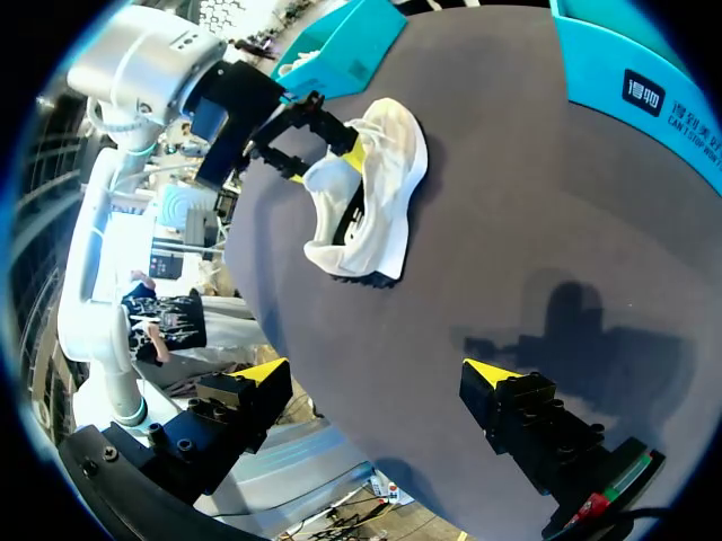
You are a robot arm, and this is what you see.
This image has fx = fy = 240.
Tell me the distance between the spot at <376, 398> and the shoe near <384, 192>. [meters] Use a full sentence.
Measured point to point, the spot at <376, 398> and the shoe near <384, 192> are 0.293 m apart.

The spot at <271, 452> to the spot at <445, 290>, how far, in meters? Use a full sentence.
distance from the spot at <271, 452> to the spot at <445, 290> is roughly 0.633 m

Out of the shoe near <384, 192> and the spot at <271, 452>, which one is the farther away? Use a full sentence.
Of the two, the shoe near <384, 192> and the spot at <271, 452>, the farther is the spot at <271, 452>.

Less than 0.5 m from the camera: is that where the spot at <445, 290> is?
Yes.

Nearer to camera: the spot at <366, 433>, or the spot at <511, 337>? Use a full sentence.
Looking at the spot at <366, 433> and the spot at <511, 337>, what sits nearer the lens is the spot at <511, 337>.

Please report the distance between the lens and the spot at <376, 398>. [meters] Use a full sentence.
The camera is separated from the spot at <376, 398> by 0.331 m.

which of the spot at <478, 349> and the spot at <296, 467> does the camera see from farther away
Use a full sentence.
Comparing how far the spot at <478, 349> and the spot at <296, 467> are from the camera, the farther is the spot at <296, 467>.

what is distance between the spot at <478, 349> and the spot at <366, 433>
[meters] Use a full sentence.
The segment joining the spot at <478, 349> and the spot at <366, 433> has a length of 0.243 m.

